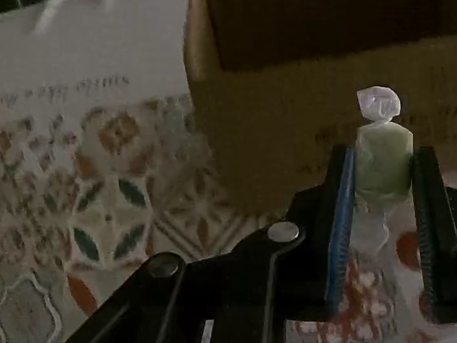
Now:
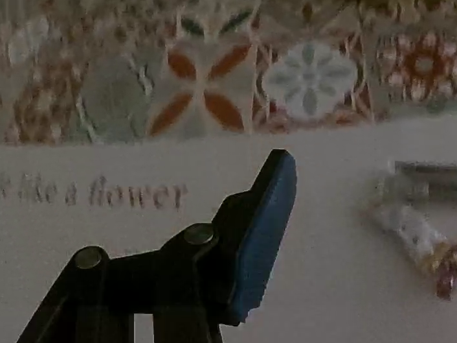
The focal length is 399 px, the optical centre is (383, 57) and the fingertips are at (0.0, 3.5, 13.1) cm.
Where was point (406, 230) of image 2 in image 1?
out of view
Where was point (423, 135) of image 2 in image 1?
out of view
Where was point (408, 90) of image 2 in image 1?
[324, 339]
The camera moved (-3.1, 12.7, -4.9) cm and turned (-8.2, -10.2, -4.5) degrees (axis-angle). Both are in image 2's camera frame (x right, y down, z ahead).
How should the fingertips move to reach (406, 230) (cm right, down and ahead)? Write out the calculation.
Match in image 1: out of view, so can't triangulate
Estimated depth ≈ 21.7 cm
Right of the camera ≈ 1.3 cm
Down from the camera ≈ 10.1 cm
From the fingertips = (right, down, depth) − fingertips = (1.3, 10.1, 21.7) − (0.0, 3.5, 13.1) = (1.3, 6.6, 8.6) cm
Between the fingers? no
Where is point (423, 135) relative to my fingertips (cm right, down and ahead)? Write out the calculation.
Match in image 1: out of view, so can't triangulate
Estimated depth ≈ 26.8 cm
Right of the camera = (x − centre x) × depth / focal length = (423 − 383) × 26.8 / 399 = 2.7 cm
Down from the camera = (y − centre y) × depth / focal length = (135 − 57) × 26.8 / 399 = 5.2 cm
From the fingertips = (right, down, depth) − fingertips = (2.7, 5.2, 26.8) − (0.0, 3.5, 13.1) = (2.7, 1.7, 13.7) cm
Between the fingers? no
